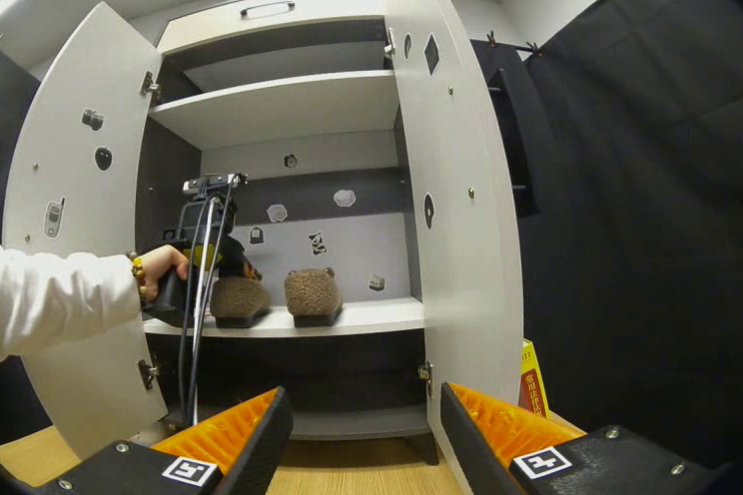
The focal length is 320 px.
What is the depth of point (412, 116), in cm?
37.5
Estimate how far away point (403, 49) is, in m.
0.360
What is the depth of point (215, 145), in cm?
69.9
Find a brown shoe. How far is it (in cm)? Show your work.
Position in the image: (314, 299)
Endpoints: (286, 300), (339, 295)
Apparent size = sqrt((339 - 286)**2 + (300 - 295)**2) = 53 px
Real size ~ 7.3 cm
Distance = focal length * real size / apparent size = 320 * 7.3 / 53 = 44.1 cm
